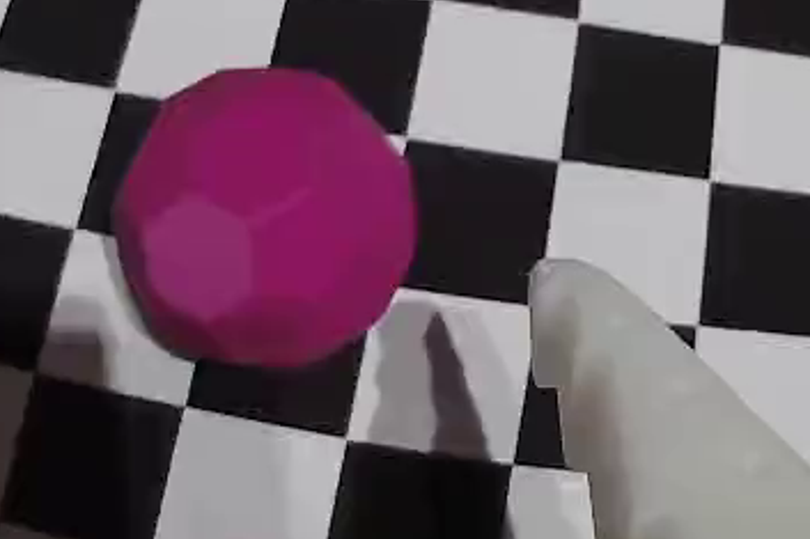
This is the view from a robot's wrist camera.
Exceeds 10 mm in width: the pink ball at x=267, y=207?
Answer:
Yes.
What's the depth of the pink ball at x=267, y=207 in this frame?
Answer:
126 mm.
